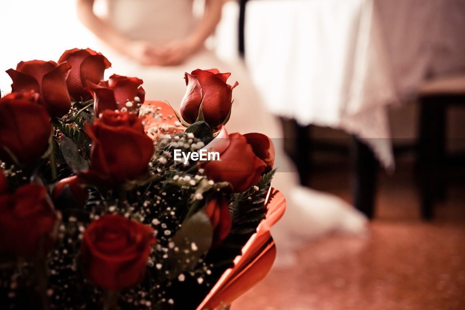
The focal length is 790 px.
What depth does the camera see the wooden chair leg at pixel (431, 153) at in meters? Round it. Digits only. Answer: 2.6
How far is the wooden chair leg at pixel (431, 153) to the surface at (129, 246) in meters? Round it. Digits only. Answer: 2.2
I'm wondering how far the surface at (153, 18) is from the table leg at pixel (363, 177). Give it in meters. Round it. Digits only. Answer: 0.9
